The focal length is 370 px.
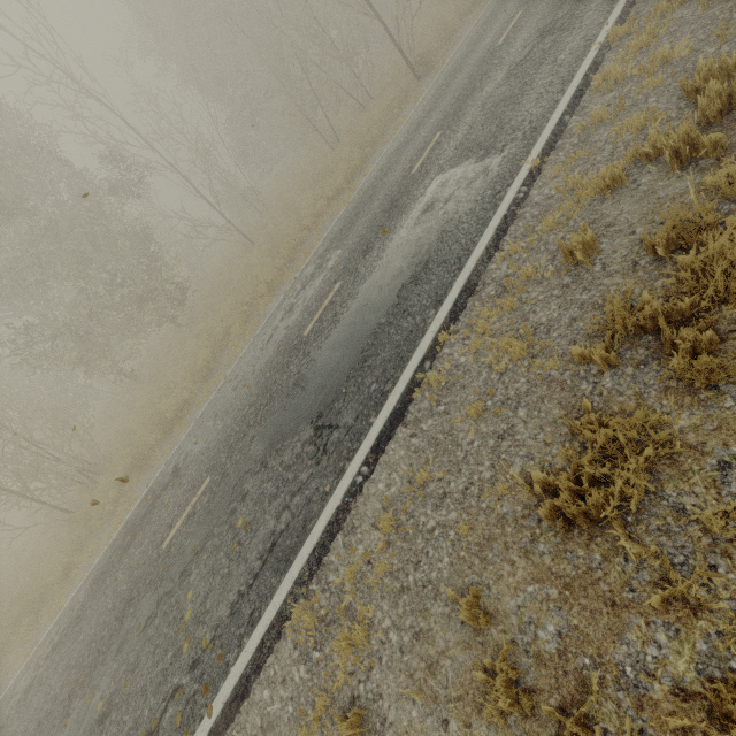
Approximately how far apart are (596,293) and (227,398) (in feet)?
27.3

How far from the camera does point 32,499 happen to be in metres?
12.3

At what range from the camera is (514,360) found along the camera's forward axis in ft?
13.6

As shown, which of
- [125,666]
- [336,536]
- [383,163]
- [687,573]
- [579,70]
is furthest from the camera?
[383,163]

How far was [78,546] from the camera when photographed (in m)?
11.6

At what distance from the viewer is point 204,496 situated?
7082 mm

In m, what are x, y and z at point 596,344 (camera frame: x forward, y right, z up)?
(3.67, 2.28, 0.24)

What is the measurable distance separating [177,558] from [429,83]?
17.7 m

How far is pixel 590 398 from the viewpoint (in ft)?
11.2

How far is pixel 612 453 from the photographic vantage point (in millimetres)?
2764

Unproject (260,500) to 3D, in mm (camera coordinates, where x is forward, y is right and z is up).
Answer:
(5754, -1681, -2077)

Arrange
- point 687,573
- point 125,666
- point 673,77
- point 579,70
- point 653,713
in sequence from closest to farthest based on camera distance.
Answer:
point 653,713
point 687,573
point 673,77
point 125,666
point 579,70

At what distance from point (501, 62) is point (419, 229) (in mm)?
5883

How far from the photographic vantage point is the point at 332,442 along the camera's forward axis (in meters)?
5.39

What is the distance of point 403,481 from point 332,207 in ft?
40.4

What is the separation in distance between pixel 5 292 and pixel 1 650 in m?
12.8

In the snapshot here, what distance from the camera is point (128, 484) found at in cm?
1177

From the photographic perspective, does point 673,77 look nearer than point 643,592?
No

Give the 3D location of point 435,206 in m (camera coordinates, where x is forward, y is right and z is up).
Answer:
(7.34, 1.34, 3.22)

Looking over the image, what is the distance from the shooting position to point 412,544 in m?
3.82

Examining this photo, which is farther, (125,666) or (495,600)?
(125,666)

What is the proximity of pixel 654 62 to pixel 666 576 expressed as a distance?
698cm

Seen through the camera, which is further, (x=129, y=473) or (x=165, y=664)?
(x=129, y=473)
